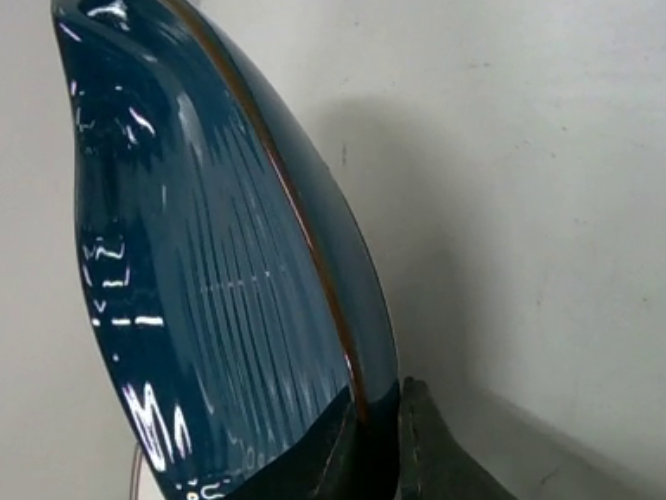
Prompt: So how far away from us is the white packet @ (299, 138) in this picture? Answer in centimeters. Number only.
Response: Not in this picture.

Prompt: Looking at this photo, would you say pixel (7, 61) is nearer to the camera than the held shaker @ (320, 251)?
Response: Not in frame.

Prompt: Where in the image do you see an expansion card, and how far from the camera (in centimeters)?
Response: No expansion card in view.

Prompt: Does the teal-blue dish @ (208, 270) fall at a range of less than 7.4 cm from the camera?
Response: No.

